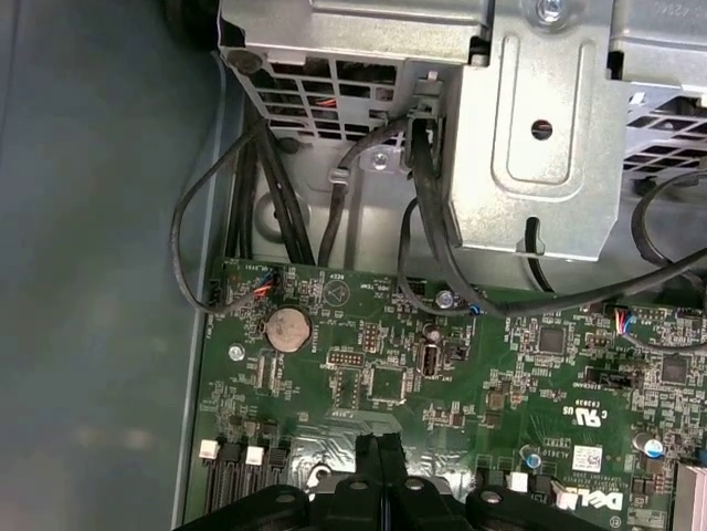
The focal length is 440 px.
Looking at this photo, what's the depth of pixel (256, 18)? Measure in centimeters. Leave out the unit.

12.9

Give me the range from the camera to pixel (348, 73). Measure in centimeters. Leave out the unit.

14.3

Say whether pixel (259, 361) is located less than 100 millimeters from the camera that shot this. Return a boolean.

False

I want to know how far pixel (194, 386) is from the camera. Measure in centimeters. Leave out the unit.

20.6

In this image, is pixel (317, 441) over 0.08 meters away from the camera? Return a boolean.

True

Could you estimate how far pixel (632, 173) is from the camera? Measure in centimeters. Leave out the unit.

21.1

